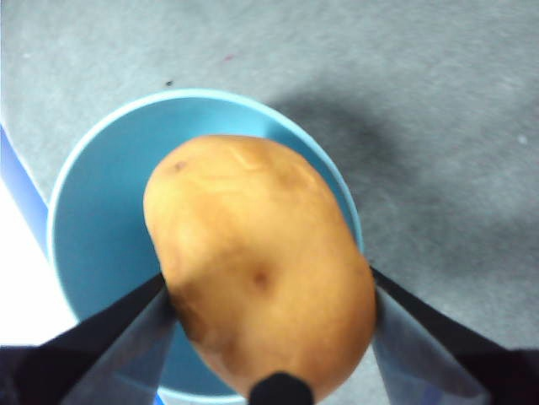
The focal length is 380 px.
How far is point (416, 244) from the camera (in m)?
0.174
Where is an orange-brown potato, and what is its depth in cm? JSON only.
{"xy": [270, 284], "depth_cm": 9.0}
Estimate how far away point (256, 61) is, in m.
0.184
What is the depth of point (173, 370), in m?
0.159
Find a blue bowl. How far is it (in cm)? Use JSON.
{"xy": [102, 255], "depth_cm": 17.7}
